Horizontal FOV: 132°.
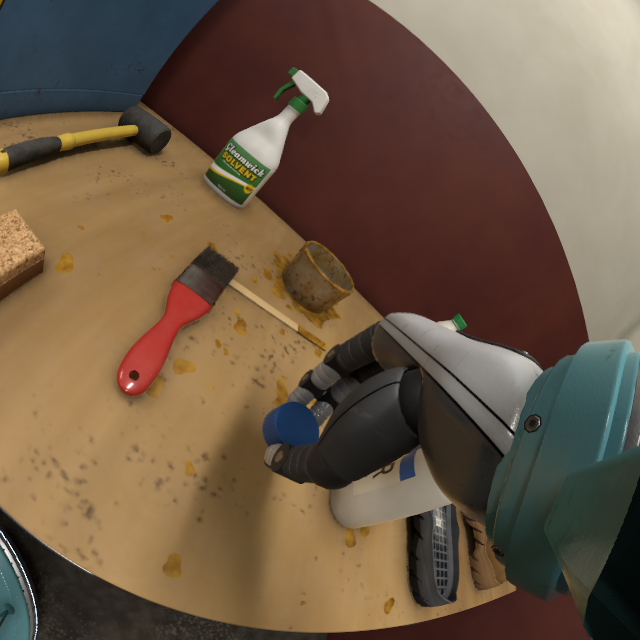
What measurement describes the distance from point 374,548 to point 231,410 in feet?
0.734

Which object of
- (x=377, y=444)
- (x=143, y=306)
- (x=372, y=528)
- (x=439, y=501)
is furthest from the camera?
(x=372, y=528)

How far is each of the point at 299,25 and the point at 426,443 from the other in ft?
2.387

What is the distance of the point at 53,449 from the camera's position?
4.01 inches

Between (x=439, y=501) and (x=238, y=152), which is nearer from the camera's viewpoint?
(x=439, y=501)

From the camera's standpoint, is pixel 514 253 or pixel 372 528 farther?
pixel 514 253

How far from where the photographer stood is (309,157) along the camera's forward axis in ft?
1.727

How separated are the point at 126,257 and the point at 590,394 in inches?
12.90

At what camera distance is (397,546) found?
0.833 feet

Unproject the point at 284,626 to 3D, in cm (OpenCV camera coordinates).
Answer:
(-2.8, 23.9, 11.8)

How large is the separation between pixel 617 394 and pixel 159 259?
343 millimetres

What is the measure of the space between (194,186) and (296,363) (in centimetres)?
35.0

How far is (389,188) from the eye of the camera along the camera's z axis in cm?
54.2

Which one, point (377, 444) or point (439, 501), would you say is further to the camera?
point (439, 501)

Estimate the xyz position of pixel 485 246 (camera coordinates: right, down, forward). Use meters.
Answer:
(0.402, -0.178, 0.574)

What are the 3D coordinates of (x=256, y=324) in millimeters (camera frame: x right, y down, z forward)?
(-77, 5, 331)

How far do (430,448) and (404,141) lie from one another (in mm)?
603

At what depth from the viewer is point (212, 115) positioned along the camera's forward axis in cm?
48.3

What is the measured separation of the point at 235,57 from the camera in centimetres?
40.0

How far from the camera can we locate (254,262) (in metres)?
0.411

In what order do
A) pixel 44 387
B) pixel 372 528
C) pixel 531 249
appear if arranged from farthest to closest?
pixel 531 249 → pixel 372 528 → pixel 44 387

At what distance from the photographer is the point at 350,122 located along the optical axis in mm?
475

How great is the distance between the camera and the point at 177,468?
0.537ft
